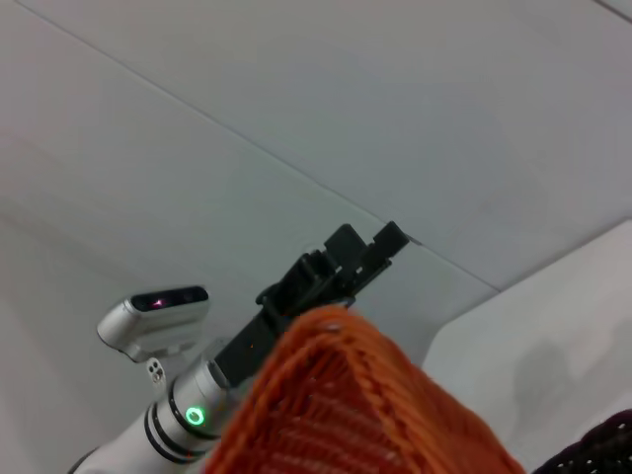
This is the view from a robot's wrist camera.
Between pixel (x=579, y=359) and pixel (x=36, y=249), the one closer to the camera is pixel (x=579, y=359).
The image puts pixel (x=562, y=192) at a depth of 56.7 centimeters.
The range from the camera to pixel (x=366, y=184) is 64.5 centimeters.
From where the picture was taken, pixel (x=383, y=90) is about 55.8 centimeters away.
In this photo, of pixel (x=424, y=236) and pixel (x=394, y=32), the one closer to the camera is pixel (x=394, y=32).
